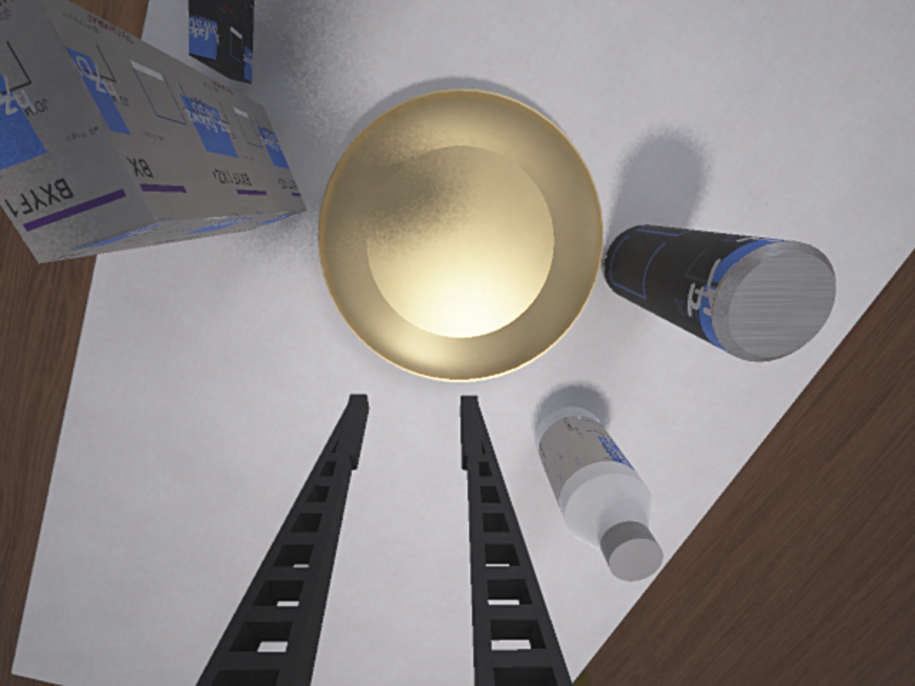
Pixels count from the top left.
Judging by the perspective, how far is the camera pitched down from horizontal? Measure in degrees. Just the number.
71
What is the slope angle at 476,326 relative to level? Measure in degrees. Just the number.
0
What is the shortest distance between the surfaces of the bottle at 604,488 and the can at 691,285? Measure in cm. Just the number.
9
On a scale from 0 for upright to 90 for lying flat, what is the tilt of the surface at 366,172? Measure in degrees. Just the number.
61
